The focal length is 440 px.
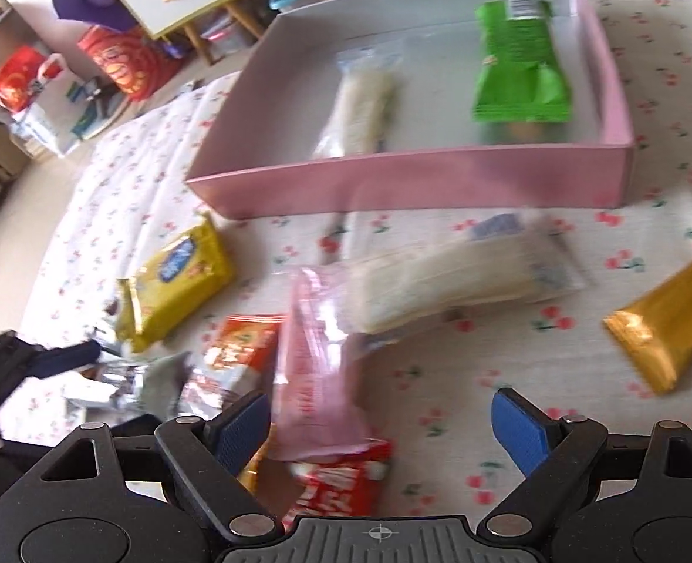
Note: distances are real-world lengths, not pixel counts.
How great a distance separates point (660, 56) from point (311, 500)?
33.8 cm

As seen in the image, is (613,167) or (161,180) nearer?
(613,167)

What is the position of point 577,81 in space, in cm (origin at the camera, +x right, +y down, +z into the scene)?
(14.4, -12.8, 23.0)

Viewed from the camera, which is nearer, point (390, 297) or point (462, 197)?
point (390, 297)

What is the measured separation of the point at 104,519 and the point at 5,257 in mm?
2013

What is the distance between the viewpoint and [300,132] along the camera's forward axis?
0.304 metres

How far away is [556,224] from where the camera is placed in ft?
0.643

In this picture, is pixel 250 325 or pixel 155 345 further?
pixel 155 345

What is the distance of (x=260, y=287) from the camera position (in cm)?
24.9

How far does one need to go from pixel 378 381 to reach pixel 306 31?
0.994 feet

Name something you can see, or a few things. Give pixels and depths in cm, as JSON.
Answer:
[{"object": "green packet", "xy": [519, 63], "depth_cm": 19.9}, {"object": "pink packet", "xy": [313, 374], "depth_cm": 17.9}, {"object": "yellow packet", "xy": [175, 280], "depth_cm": 25.7}, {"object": "red packet", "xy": [346, 486], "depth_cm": 16.5}, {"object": "pink box", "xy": [410, 180], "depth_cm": 21.1}]

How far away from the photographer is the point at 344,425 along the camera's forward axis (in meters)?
0.171

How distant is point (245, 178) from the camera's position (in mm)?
238

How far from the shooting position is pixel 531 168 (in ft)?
0.590

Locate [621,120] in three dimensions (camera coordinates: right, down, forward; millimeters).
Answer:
(124, -75, 161)

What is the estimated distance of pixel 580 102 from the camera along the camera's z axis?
222 millimetres

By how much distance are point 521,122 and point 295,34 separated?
222 mm

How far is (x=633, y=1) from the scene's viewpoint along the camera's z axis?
0.801 ft
